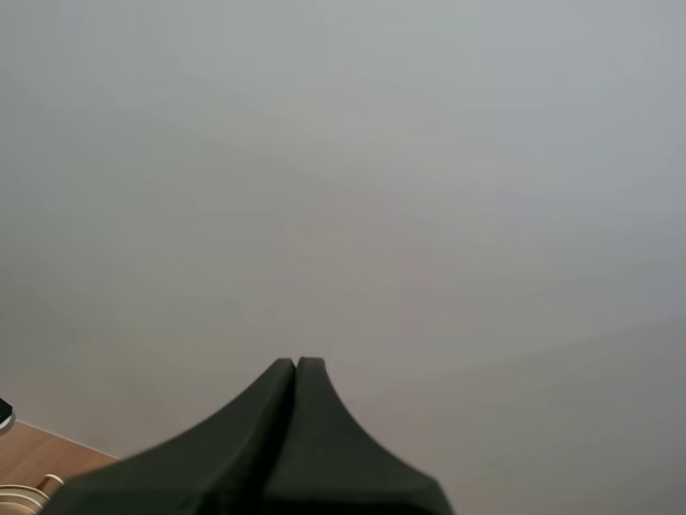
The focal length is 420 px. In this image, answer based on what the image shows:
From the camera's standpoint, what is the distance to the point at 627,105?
1.065 feet

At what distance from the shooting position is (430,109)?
14.02 inches

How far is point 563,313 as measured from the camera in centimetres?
40.8

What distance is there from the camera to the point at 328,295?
45.7cm

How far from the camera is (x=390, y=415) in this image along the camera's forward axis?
1.673 feet

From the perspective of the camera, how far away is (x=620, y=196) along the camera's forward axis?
353 millimetres

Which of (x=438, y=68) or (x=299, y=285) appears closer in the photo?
(x=438, y=68)

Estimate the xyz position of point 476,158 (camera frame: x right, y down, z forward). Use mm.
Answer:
(115, -91, 365)

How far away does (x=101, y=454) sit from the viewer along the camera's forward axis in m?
0.68

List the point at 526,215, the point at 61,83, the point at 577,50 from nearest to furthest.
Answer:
the point at 577,50, the point at 526,215, the point at 61,83

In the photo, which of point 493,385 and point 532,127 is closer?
point 532,127

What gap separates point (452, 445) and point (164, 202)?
44.4 cm

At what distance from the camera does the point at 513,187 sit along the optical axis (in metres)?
0.37

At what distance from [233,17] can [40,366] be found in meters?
0.59

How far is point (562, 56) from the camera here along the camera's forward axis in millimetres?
320

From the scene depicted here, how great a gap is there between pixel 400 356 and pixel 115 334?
38.3 cm

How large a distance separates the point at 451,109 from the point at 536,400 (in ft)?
1.06

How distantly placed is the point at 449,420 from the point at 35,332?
1.925 feet

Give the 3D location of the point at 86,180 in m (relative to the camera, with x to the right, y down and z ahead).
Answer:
(-0.292, -0.091, 0.463)

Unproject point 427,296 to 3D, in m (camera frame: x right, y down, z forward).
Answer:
(0.084, 0.036, 0.431)

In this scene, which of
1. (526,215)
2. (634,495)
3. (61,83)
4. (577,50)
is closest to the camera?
(577,50)

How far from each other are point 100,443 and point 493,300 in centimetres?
66.9
